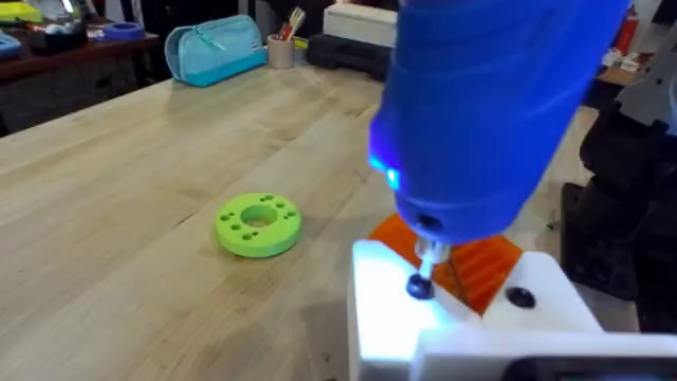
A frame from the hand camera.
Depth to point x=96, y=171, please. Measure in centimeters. about 48.1 cm
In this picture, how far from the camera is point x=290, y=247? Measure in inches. about 15.7 in
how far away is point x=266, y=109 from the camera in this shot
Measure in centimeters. about 66.5 cm
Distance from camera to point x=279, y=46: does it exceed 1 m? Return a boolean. false
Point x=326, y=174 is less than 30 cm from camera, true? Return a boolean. false
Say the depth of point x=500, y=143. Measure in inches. about 3.4 in
